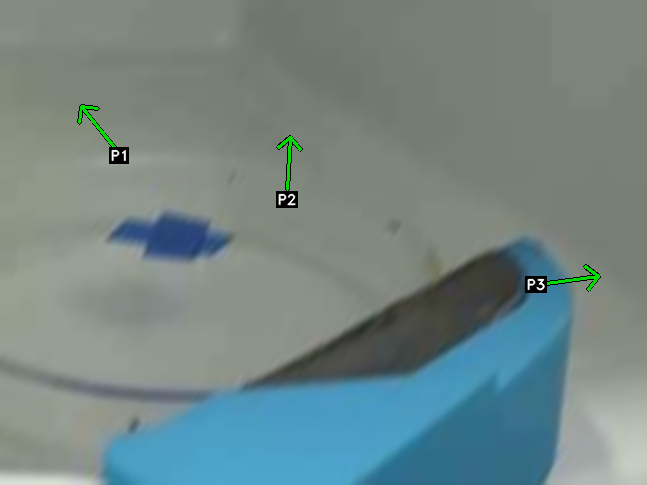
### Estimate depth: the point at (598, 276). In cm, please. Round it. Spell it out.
twenty-four centimetres

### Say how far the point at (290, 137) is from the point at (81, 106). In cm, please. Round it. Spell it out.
seven centimetres

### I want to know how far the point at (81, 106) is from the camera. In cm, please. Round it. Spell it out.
thirty-five centimetres

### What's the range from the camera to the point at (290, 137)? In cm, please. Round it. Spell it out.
thirty-four centimetres

